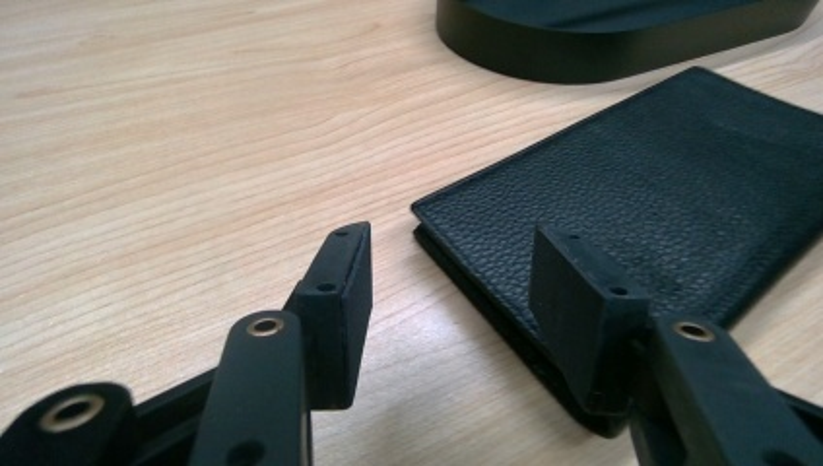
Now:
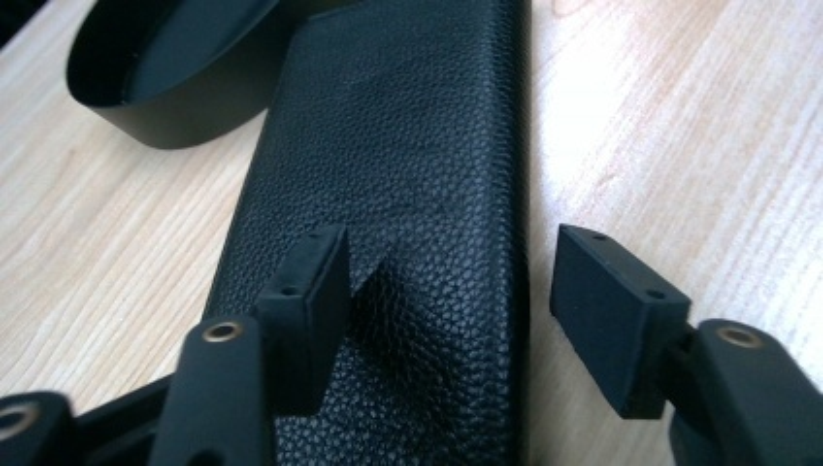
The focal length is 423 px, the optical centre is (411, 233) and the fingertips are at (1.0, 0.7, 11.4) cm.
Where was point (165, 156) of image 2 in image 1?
[474, 69]
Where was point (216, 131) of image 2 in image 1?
[532, 75]
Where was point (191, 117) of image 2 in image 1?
[529, 58]
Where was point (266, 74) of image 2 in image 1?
[600, 64]
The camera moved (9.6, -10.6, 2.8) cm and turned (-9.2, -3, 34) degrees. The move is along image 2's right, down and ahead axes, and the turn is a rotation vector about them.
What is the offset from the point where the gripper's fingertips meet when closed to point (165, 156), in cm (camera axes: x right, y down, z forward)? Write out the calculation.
In image 1: (474, 69)
Lens distortion: small
Corrected for the turn = (474, 69) rotated by (9.2, 3, -34) degrees = (369, -27)
Shift in x = 369 - 165 = 204 px
Pixels from centre = 369 - 411 = -42 px
Depth = (focal length * move right - pixels from centre * move ahead) / shift = (423 * 9.6 - (-42) * 2.8) / 204 = (4060.8 - (-117.6)) / 204 = 4178.4 / 204 = 20.5 cm
Right of the camera = (x - centre x) * depth / focal length = (165 - 411) * 20.5 / 423 = -11.9 cm
Down from the camera = (y - centre y) * depth / focal length = (156 - 233) * 20.5 / 423 = -3.7 cm
From the fingertips = (right, down, depth) - fingertips = (-11.9, -3.7, 20.5) - (1.0, 0.7, 11.4) = (-12.9, -4.4, 9.1) cm
Is that point where the fingertips would close? no
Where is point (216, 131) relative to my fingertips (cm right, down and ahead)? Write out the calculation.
In image 1: (532, 75)
Lens distortion: small
Corrected for the turn = (532, 75) rotated by (9.2, 3, -34) degrees = (425, -60)
Shift in x = 425 - 216 = 209 px
Pixels from centre = 425 - 411 = 14 px
Depth = (focal length * move right - pixels from centre * move ahead) / shift = (423 * 9.6 - 14 * 2.8) / 209 = (4060.8 - 39.2) / 209 = 4021.6 / 209 = 19.2 cm
Right of the camera = (x - centre x) * depth / focal length = (216 - 411) * 19.2 / 423 = -8.9 cm
Down from the camera = (y - centre y) * depth / focal length = (131 - 233) * 19.2 / 423 = -4.6 cm
From the fingertips = (right, down, depth) - fingertips = (-8.9, -4.6, 19.2) - (1.0, 0.7, 11.4) = (-9.9, -5.3, 7.8) cm
Is that point where the fingertips would close? no
